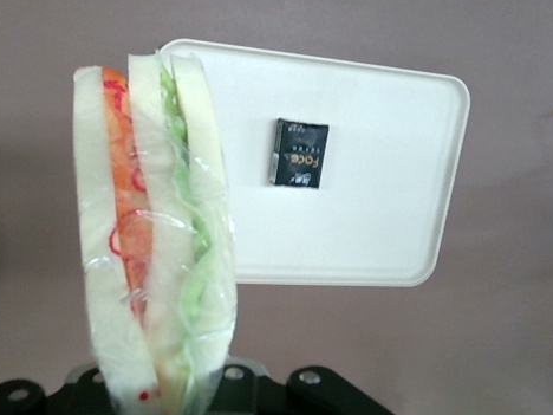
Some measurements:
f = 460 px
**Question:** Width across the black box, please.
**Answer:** Approximately 5.6 centimeters

